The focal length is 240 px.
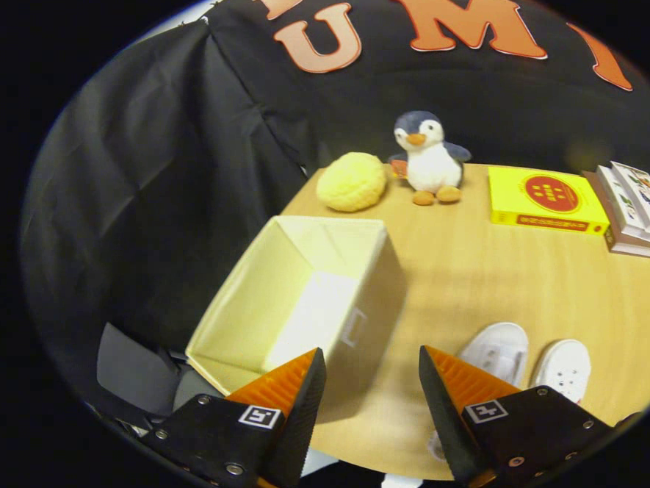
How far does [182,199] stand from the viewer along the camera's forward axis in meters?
0.818

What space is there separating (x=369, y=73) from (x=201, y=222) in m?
0.861

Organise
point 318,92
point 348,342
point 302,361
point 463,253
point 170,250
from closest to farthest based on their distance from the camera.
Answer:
1. point 302,361
2. point 348,342
3. point 463,253
4. point 318,92
5. point 170,250

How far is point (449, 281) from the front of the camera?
0.346 m

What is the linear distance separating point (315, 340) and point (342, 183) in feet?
1.196

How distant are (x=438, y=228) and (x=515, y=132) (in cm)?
40.6

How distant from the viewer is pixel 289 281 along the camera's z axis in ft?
1.395

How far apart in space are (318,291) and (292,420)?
37.9 cm

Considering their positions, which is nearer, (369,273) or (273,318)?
(369,273)

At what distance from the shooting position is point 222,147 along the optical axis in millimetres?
859

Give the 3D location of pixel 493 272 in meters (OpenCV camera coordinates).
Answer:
(0.270, 0.051, 0.317)

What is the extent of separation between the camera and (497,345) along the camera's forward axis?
8.57 inches

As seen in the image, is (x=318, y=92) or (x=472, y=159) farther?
(x=318, y=92)

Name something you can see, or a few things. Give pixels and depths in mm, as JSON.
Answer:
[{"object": "penguin plush", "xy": [427, 158], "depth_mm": 432}, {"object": "yellow fluffy ball", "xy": [352, 181], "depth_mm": 499}, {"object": "flat yellow box", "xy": [542, 198], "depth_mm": 316}, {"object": "wooden table", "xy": [477, 287], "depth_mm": 315}, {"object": "cream fabric storage box", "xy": [300, 303], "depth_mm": 444}]

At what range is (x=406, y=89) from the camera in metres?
0.521

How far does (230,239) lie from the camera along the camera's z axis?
1010 mm

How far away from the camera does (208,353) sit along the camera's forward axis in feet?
0.943

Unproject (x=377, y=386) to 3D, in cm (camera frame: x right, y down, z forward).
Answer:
(6.4, 22.8, 27.7)
